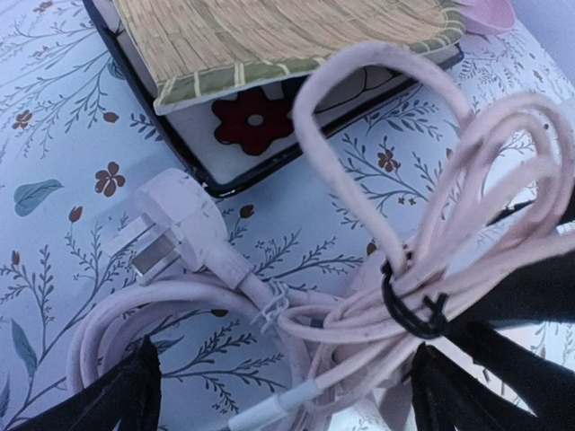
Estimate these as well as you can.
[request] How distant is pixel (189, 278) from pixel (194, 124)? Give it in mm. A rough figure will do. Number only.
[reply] 68
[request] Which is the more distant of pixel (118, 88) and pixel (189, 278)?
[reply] pixel (118, 88)
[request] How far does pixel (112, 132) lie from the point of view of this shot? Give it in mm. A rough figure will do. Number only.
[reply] 137
